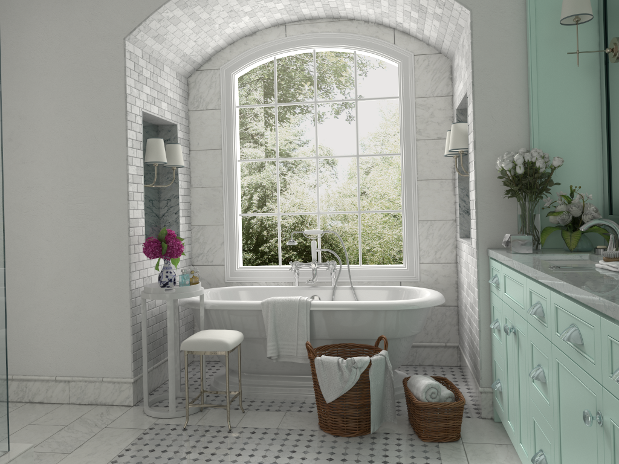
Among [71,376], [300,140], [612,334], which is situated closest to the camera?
[612,334]

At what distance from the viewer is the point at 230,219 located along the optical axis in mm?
5124

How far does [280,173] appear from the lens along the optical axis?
33.7 feet

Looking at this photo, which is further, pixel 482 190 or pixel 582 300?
pixel 482 190

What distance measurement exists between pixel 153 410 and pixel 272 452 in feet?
3.57

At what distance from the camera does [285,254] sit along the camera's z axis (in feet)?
33.6

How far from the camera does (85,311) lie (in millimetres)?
4054

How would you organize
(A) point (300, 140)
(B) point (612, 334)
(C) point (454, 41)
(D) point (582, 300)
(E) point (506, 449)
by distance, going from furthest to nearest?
(A) point (300, 140) > (C) point (454, 41) > (E) point (506, 449) > (D) point (582, 300) > (B) point (612, 334)

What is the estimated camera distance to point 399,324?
390 centimetres

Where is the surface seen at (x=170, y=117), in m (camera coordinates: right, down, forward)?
(-1.24, -0.82, 4.77)

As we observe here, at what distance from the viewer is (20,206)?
415 cm

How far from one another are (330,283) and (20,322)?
2.58 metres

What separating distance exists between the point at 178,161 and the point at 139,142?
0.54 m

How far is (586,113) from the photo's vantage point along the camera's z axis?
11.3 feet

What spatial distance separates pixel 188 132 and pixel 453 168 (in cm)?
252

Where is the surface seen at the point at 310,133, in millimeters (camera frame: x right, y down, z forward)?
(17, -1438, 10172)

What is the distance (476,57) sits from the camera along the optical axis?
360 cm

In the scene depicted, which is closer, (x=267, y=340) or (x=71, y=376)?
(x=267, y=340)

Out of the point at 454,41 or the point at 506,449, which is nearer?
the point at 506,449

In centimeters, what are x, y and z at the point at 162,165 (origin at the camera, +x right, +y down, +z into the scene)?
(-136, -41, 494)

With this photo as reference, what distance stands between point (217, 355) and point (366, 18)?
126 inches

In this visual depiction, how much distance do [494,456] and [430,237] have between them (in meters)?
2.12

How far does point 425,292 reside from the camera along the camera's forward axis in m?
4.32
